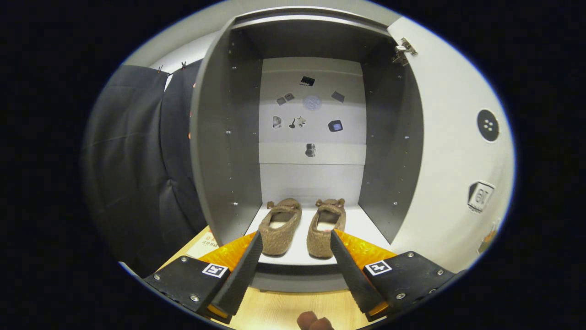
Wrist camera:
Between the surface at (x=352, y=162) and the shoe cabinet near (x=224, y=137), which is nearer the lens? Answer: shoe cabinet near (x=224, y=137)
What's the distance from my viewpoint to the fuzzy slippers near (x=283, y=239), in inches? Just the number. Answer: 9.8
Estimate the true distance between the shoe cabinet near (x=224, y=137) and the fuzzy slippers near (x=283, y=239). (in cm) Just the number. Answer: 24.1
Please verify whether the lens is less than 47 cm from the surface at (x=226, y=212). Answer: Yes.
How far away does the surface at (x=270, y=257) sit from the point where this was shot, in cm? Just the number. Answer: 25.7
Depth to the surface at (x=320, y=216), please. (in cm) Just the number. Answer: 33.6
